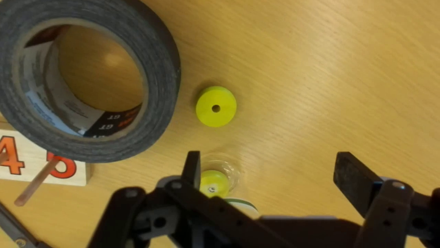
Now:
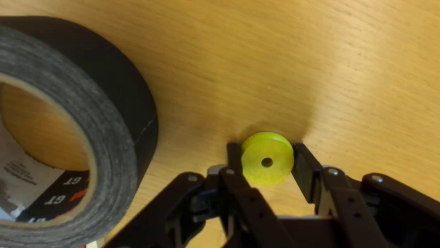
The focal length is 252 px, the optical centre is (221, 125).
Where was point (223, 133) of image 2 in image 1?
[196, 87]
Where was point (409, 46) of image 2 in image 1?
[328, 37]
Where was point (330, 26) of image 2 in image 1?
[277, 15]
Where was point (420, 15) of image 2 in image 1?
[336, 16]
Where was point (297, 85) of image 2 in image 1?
[252, 56]
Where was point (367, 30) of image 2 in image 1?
[301, 21]
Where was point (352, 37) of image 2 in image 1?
[291, 25]
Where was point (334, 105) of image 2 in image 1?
[276, 74]
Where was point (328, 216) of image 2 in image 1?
on the gripper
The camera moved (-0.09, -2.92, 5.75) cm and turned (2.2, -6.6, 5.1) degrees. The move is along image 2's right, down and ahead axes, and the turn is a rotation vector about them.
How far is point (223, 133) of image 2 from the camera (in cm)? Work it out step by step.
Same point in image 1: (196, 87)
Lens distortion: small
Without the rotation = (196, 87) rotated by (-2.2, 6.6, -5.1) degrees = (222, 98)
Shift in y = 98 − 133 = -35 px
Pixels from centre = 98 − 125 = -27 px
Depth = (focal length × move down − pixels from centre × move ahead) / shift = (252 × (-2.92) − (-27) × 5.75) / (-35) = (-735.84 − (-155.25)) / (-35) = -580.59 / (-35) = 16.6 cm
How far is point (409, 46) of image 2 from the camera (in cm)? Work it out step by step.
Same point in image 1: (328, 37)
Lens distortion: small
Without the rotation = (328, 37) rotated by (-2.2, 6.6, -5.1) degrees = (354, 32)
Shift in x = 354 − 409 = -55 px
Pixels from centre = 354 − 221 = 133 px
Depth = (focal length × move right − pixels from centre × move ahead) / shift = (252 × (-0.09) − 133 × 5.75) / (-55) = (-22.68 − 764.75) / (-55) = -787.43 / (-55) = 14.3 cm
